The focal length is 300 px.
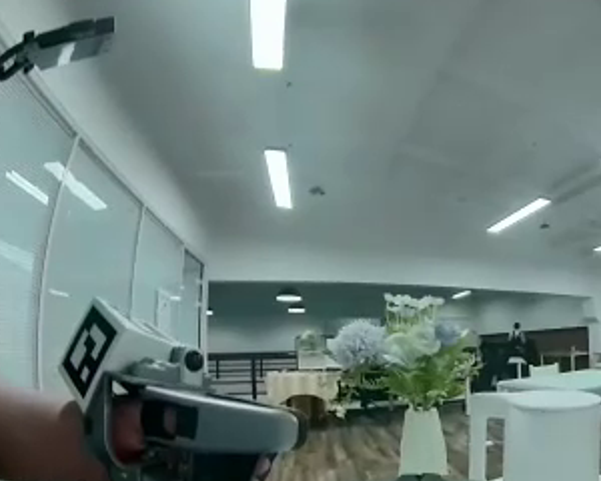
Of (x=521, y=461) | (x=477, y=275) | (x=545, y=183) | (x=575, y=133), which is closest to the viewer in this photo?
(x=521, y=461)

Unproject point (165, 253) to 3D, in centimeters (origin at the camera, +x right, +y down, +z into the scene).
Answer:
(-151.4, 9.9, 359.1)

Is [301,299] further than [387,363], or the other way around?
[301,299]

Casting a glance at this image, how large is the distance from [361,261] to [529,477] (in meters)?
5.08

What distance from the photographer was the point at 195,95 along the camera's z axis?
3511 mm

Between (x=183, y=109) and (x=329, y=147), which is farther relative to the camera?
(x=329, y=147)

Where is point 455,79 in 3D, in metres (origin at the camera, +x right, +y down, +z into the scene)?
(1.423, -1.749, 2.816)

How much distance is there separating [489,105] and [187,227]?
4066 mm

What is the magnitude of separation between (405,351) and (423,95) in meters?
3.50

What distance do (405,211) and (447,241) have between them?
3.179ft

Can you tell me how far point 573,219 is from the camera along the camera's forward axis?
4301 millimetres

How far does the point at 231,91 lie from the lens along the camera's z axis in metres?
3.47

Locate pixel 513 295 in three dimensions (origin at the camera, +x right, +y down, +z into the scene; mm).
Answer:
(4080, 918, 4850)

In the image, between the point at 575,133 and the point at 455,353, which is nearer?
the point at 455,353

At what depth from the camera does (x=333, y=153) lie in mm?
4365

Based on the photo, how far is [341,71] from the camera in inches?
121.67

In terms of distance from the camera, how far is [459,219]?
5236mm

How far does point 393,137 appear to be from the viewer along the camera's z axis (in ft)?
12.65

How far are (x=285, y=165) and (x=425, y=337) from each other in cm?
310.8

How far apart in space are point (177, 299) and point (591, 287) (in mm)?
7666

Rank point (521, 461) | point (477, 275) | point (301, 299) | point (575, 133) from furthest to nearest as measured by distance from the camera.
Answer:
point (301, 299) > point (477, 275) > point (575, 133) > point (521, 461)

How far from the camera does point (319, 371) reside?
3.85 meters

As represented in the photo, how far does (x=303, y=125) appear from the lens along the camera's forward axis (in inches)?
154.49
